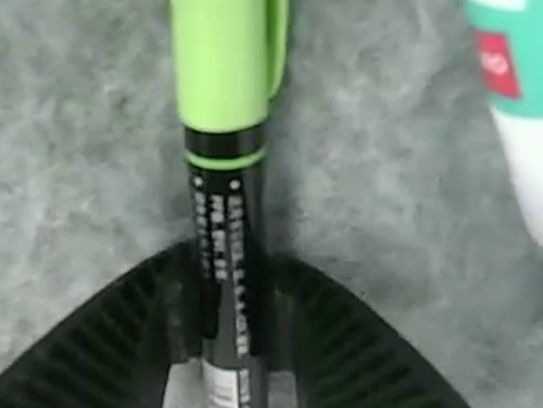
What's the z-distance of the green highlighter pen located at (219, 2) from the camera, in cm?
8.7
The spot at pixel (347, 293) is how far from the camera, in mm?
109
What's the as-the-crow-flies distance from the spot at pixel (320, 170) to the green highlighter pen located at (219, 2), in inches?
1.2
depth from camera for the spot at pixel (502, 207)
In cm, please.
11.0
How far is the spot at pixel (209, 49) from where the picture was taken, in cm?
9.0
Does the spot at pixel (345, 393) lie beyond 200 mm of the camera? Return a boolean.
False
